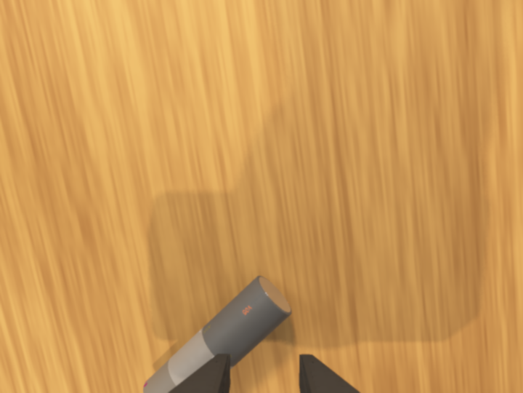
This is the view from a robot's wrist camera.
Q: In which lateral direction, left or right, does the battery sit relative to the gripper?
A: Left
Q: how far forward must the claw go to be level with the surface at <87, 253>
In mm, please.
A: 22 mm
Q: In this picture, the surface at <483, 143> is left of the gripper or right?
A: Right
Q: Which way and how far, on each of its three axes, should the hand travel to reach the surface at <394, 132>? In mm, please.
A: 54 mm to the right; 94 mm up; 22 mm forward
Q: Would you say the surface at <87, 253> is left or right of the gripper?
A: Left
Q: From the camera, how far is the battery? In mm, please.
A: 166 mm
Q: How much more must the gripper move forward for its fingers to be level with the surface at <483, 143>? In mm, please.
A: 22 mm
